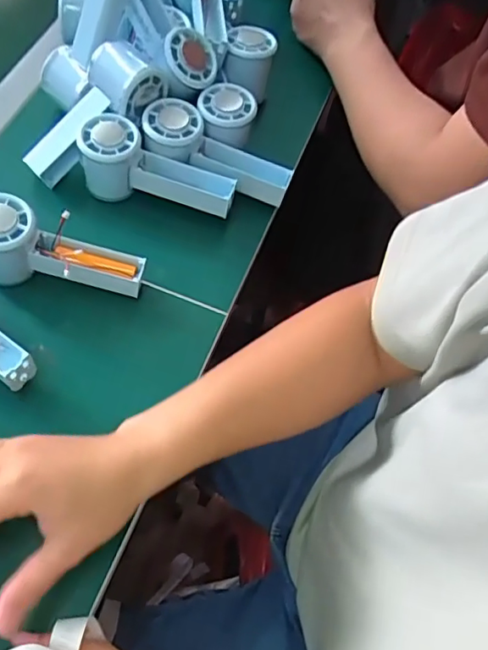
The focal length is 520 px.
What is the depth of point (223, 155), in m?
0.49
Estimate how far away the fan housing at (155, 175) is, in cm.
50.3
